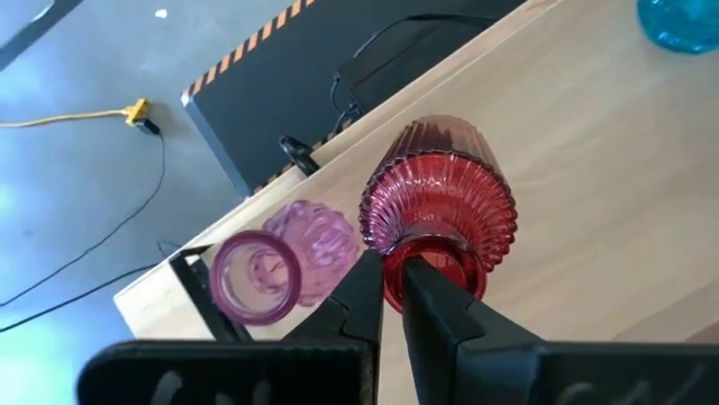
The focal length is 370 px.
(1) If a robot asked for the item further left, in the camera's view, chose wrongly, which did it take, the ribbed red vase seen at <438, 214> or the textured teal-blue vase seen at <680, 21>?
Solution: the textured teal-blue vase
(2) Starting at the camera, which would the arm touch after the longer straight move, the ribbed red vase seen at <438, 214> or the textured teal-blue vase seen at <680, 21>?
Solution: the textured teal-blue vase
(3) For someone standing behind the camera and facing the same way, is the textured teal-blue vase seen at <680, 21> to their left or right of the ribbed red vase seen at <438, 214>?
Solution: right
